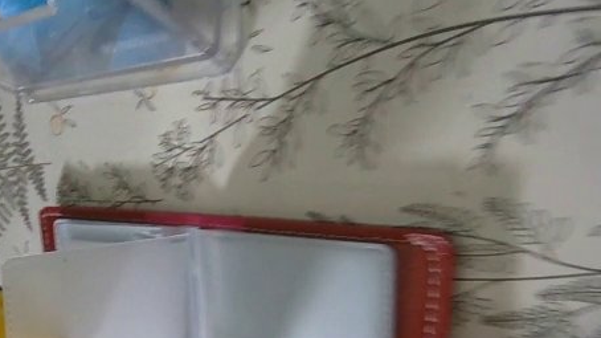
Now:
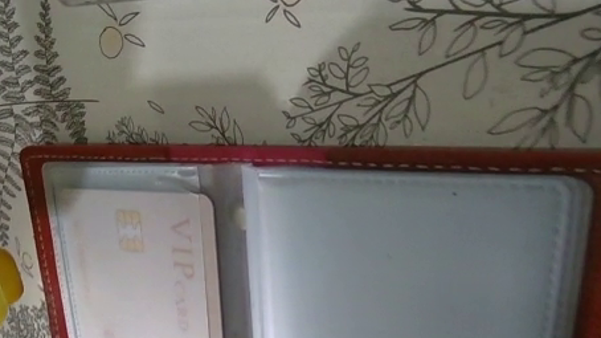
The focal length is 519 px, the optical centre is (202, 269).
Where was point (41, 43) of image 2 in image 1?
[17, 127]
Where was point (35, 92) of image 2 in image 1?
[13, 160]
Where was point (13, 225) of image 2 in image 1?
[1, 258]
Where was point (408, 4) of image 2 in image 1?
[203, 95]
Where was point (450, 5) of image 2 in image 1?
[222, 96]
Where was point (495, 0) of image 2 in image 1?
[241, 92]
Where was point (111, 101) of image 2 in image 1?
[58, 163]
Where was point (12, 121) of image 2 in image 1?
out of view
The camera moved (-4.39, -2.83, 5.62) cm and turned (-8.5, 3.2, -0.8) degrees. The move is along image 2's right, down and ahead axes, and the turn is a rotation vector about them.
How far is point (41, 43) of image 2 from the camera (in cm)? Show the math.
Same point in image 1: (17, 127)
Lens distortion: small
With the camera's turn undone = (17, 127) rotated by (8.5, -3.2, 0.8) degrees = (-25, 33)
Disparity in x = -25 - 41 = -66 px
Pixels from centre = -25 - 202 = -227 px
Depth = (focal length × move right - pixels from centre × move ahead) / disparity = (519 × (-4.39) - (-227) × 5.62) / (-66) = (-2278.41 - (-1275.74)) / (-66) = -1002.67 / (-66) = 15.2 cm
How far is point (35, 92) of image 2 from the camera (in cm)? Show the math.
Same point in image 1: (13, 160)
Lens distortion: small
With the camera's turn undone = (13, 160) rotated by (8.5, -3.2, 0.8) degrees = (-28, 70)
Disparity in x = -28 - 35 = -63 px
Pixels from centre = -28 - 202 = -230 px
Depth = (focal length × move right - pixels from centre × move ahead) / disparity = (519 × (-4.39) - (-230) × 5.62) / (-63) = (-2278.41 - (-1292.6)) / (-63) = -985.81 / (-63) = 15.6 cm
